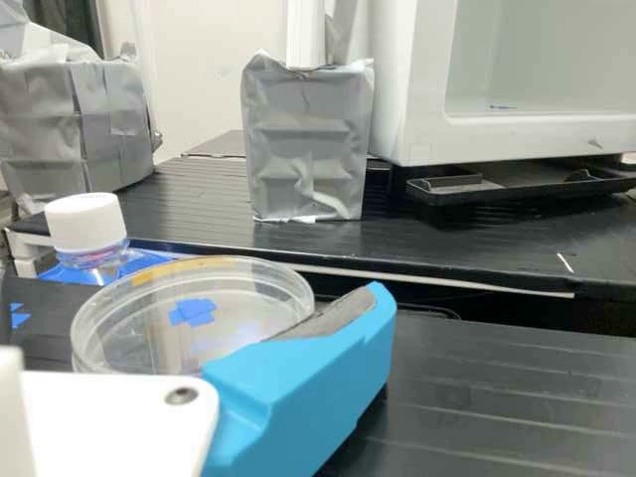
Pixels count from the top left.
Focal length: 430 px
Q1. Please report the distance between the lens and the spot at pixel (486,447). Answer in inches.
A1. 5.4 in.

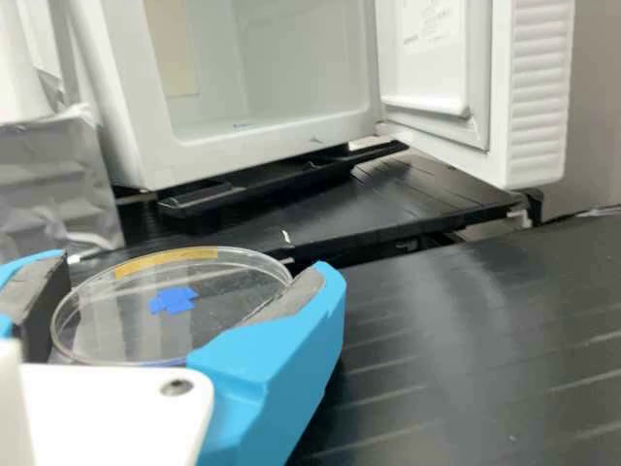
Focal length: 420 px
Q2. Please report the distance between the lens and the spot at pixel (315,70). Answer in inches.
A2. 22.9 in.

